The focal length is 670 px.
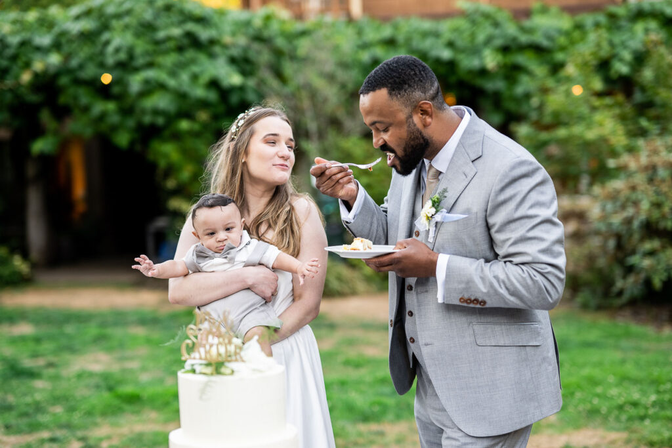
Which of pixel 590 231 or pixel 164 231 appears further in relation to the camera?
pixel 164 231

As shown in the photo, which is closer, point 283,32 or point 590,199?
point 590,199

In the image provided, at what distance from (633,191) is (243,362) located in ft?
25.2

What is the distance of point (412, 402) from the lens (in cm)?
582

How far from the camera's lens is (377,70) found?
2568 millimetres

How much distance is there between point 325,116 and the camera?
11.8m

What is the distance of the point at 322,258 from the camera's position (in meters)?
2.92

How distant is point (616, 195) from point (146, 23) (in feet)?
25.6

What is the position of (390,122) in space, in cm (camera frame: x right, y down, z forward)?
(21, -39, 255)

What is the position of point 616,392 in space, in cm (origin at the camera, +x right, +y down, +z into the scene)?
(242, 145, 579)

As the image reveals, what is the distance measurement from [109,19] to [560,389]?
10428 millimetres

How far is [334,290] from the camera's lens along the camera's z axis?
10.8 metres

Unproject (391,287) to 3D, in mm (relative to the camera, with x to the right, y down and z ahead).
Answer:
(239, 275, 2896)

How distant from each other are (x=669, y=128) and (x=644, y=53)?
97.4 inches

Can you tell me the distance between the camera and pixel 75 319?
9484mm

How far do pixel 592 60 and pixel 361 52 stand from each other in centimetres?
387

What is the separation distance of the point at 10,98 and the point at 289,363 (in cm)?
1072

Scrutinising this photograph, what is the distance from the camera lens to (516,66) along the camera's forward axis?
11938 mm

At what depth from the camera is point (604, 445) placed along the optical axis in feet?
15.9

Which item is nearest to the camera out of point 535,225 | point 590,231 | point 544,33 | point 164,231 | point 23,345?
point 535,225

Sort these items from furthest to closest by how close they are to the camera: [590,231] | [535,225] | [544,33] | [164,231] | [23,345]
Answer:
[164,231], [544,33], [590,231], [23,345], [535,225]

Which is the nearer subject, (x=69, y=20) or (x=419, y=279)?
(x=419, y=279)

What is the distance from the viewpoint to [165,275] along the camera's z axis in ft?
8.74
